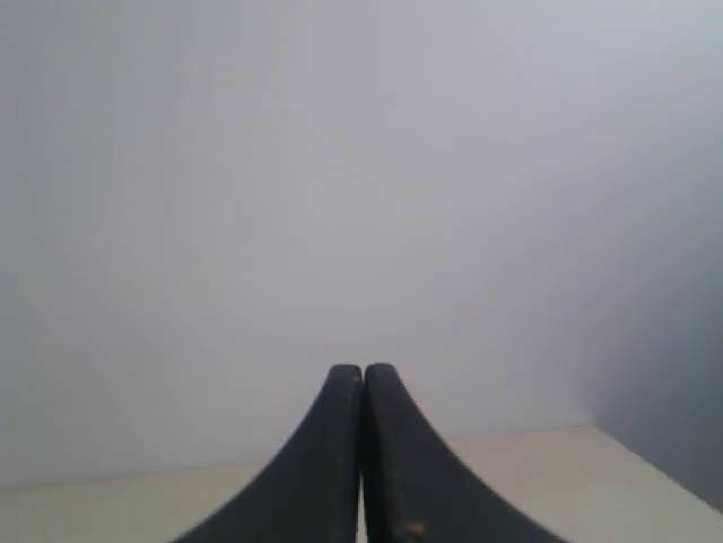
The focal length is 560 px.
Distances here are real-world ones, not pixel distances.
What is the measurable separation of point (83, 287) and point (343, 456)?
547mm

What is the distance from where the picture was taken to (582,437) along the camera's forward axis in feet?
2.410

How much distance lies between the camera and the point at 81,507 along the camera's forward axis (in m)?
0.585

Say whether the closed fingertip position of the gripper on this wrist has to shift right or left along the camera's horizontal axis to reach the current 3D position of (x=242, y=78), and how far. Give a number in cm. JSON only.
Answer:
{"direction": "left", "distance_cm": 11.3}

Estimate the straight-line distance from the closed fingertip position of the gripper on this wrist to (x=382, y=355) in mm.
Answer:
536

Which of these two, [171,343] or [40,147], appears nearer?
[40,147]

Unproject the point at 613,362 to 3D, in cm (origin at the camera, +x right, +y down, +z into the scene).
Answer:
(32.7, 14.5, 72.3)

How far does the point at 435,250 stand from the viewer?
62.3 centimetres

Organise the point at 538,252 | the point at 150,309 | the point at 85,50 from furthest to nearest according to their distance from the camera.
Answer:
the point at 538,252 → the point at 150,309 → the point at 85,50

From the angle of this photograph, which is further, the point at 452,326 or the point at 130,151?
the point at 452,326

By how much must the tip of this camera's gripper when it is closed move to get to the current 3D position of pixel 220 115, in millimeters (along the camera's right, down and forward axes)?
(-135, -162, 415)

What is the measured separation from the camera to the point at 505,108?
592 mm

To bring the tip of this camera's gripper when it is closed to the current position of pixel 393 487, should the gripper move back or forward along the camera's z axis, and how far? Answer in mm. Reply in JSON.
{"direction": "back", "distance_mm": 47}

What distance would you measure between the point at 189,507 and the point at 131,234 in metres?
0.290

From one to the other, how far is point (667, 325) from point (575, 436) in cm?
18.5

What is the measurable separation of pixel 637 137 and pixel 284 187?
15.83 inches

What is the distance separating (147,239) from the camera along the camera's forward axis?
0.555 meters

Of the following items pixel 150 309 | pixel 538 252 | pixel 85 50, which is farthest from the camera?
pixel 538 252

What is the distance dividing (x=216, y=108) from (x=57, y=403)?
1.139 ft

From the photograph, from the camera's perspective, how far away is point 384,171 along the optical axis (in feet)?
1.915

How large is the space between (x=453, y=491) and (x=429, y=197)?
0.542 m

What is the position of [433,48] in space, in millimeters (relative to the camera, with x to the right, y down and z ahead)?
(73, -201, 558)

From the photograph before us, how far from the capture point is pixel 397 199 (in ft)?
1.955

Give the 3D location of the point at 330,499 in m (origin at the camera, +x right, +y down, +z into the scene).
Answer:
(-0.004, 0.031, 0.070)

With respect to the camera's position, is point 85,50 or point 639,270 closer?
point 85,50

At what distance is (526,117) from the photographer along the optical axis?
600 mm

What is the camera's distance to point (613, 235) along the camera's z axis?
2.186ft
